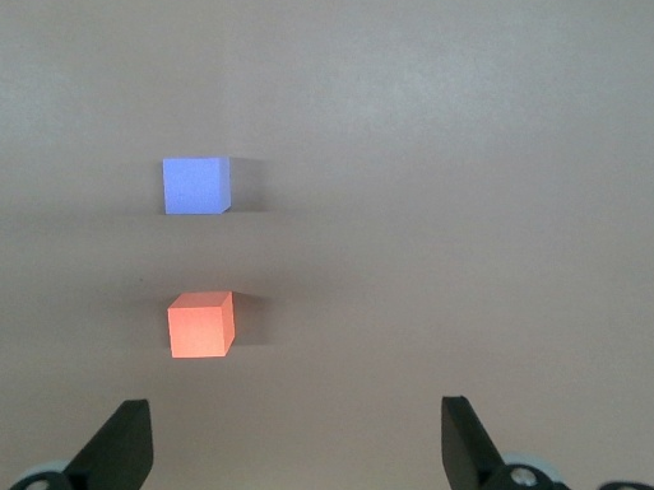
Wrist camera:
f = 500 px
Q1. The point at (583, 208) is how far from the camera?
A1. about 0.583 m

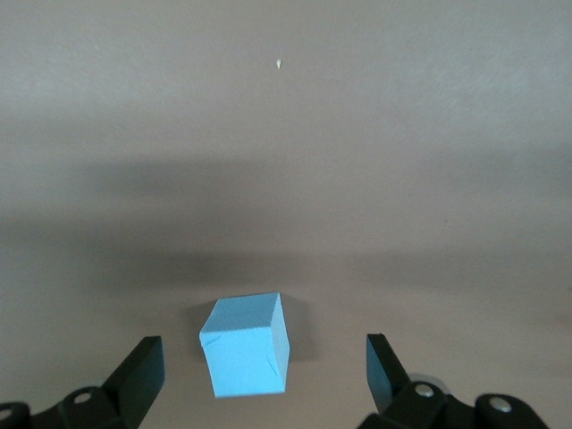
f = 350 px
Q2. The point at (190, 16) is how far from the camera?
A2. about 0.268 m

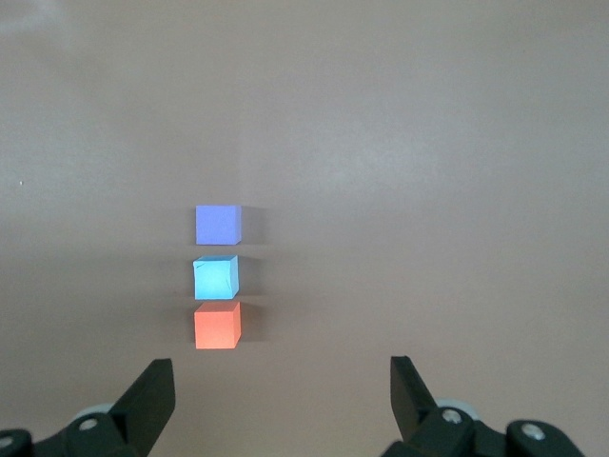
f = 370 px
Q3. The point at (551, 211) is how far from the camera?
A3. about 0.618 m

